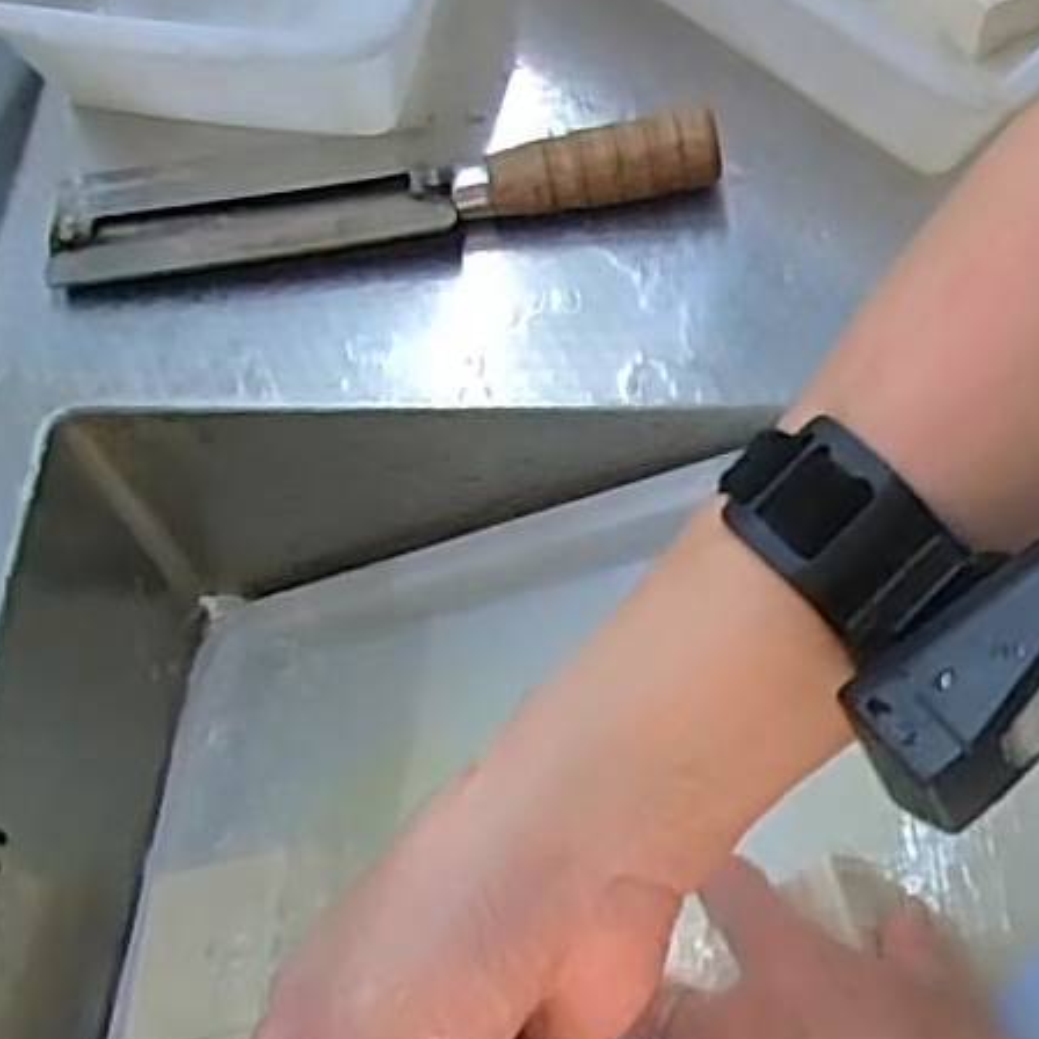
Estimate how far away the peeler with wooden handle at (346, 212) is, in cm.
53.9
